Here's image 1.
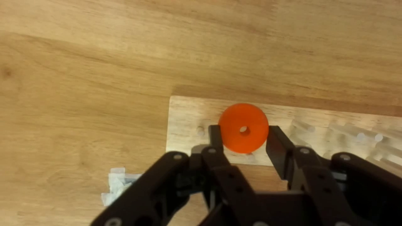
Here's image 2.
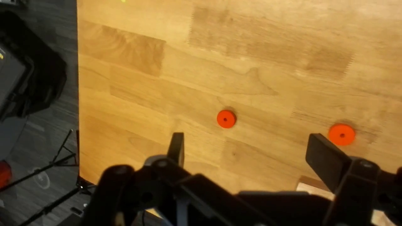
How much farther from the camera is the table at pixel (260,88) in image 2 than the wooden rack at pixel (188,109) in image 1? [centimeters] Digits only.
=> 22.3
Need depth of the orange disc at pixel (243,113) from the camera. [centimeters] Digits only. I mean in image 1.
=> 16.3
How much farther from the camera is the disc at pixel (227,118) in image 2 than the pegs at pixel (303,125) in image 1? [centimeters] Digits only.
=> 25.2
